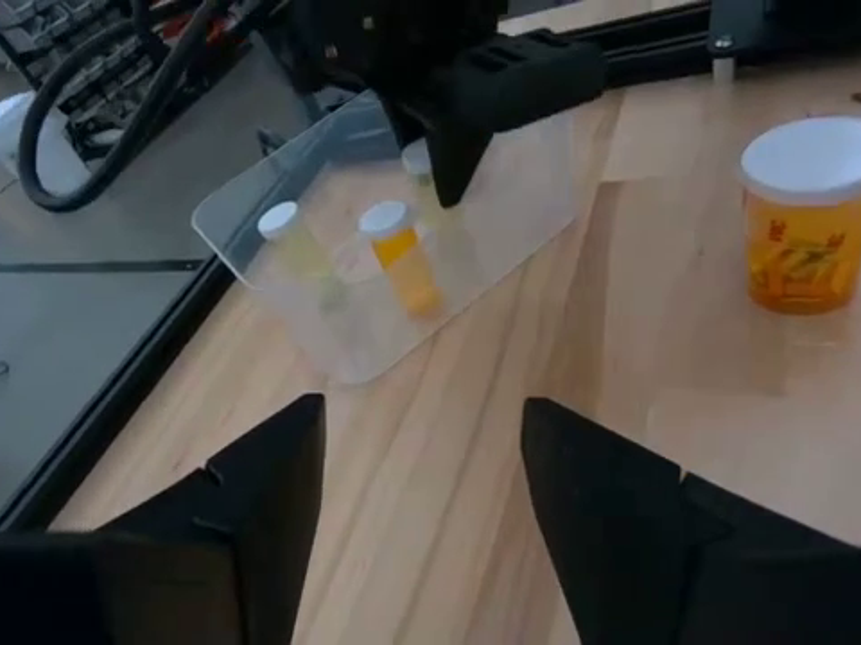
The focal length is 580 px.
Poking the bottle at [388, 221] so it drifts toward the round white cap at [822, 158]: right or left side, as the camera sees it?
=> left
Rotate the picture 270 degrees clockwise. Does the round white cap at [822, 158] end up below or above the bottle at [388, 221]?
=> above
